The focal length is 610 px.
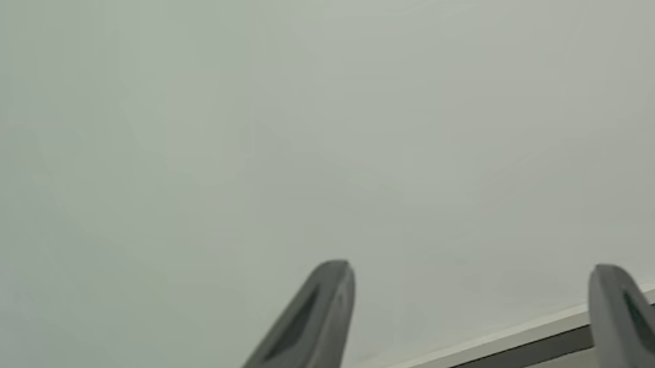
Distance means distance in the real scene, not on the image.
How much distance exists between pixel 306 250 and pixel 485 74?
0.322 m

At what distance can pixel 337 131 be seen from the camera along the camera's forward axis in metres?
0.695

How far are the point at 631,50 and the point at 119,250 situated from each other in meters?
0.679

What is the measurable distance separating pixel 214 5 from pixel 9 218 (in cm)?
43.1

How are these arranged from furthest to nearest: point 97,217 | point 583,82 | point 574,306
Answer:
1. point 97,217
2. point 574,306
3. point 583,82

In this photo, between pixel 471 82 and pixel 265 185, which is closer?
pixel 471 82

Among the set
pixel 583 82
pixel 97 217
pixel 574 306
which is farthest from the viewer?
pixel 97 217

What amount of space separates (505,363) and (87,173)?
582 millimetres

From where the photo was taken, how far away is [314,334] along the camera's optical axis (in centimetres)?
9.1

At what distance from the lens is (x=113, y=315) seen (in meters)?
0.932

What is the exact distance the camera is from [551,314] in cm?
73.2

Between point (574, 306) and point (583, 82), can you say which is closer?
point (583, 82)

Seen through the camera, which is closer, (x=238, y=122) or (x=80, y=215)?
(x=238, y=122)

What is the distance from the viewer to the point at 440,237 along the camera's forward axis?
2.375 feet

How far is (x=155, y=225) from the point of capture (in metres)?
0.830

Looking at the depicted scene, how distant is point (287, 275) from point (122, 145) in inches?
9.63

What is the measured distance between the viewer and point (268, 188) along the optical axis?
2.481 feet

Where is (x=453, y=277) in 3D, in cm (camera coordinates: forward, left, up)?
(74.6, -15.6, -11.8)

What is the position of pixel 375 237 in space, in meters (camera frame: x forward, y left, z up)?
(0.749, -0.059, -0.065)

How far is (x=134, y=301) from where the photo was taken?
906mm

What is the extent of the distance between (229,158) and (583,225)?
42.1cm

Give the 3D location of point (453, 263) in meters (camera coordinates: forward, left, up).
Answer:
(0.737, -0.154, -0.098)

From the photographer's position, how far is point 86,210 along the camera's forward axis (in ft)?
2.781
